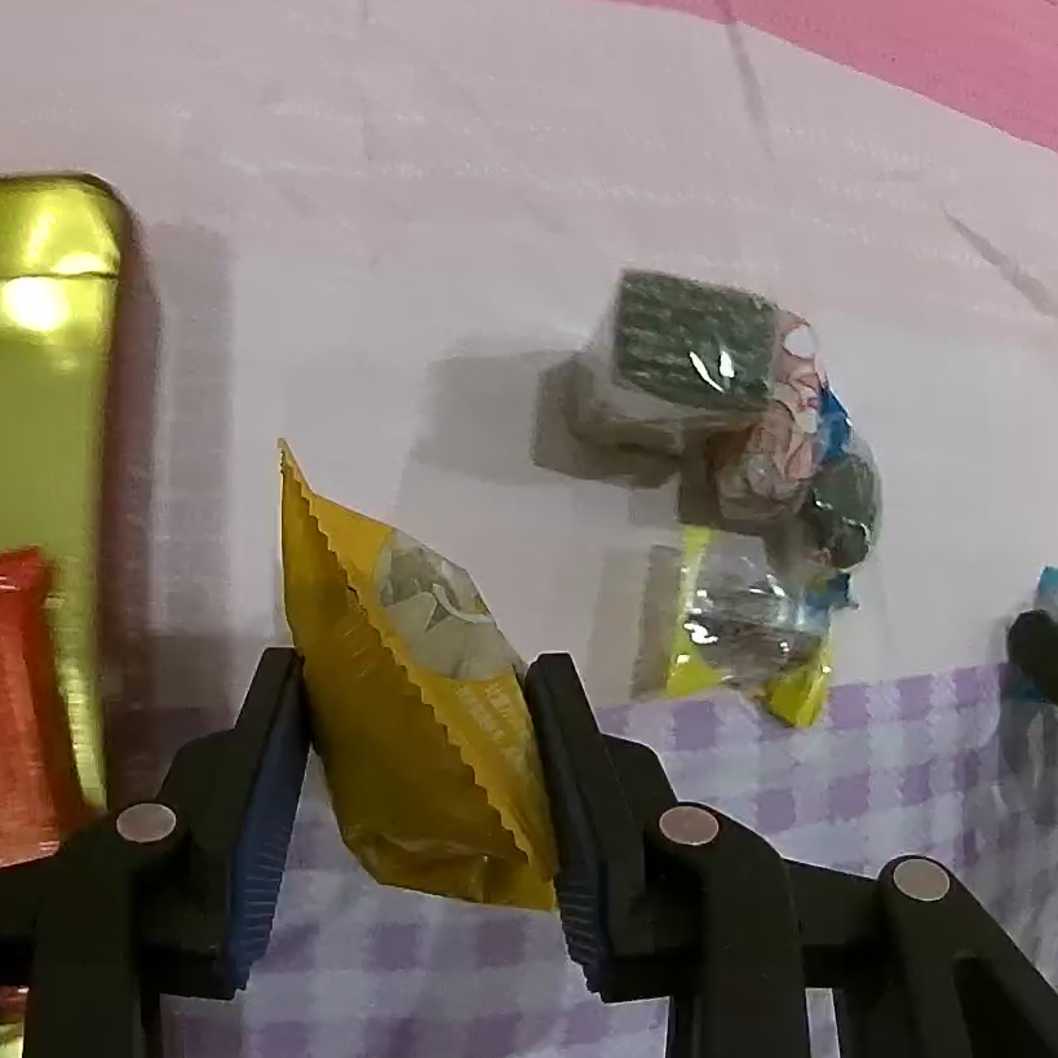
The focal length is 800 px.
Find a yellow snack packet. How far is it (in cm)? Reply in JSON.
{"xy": [420, 712], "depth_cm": 9.0}
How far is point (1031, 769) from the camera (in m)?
0.194
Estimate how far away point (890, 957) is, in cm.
5.5
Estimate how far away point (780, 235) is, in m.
0.228
